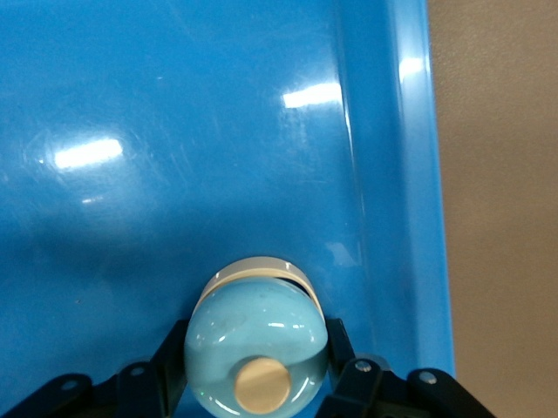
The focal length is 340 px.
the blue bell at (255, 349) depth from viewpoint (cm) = 12
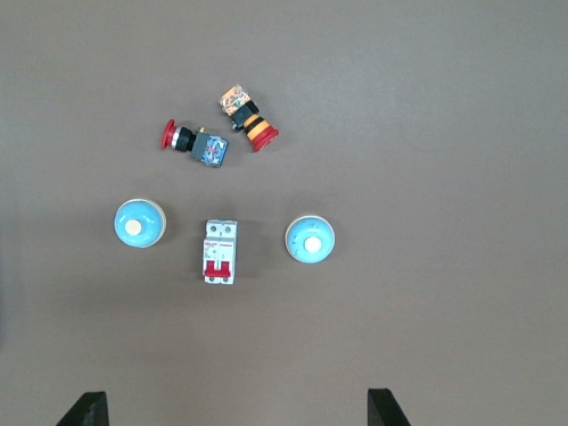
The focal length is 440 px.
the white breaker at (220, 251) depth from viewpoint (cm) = 52
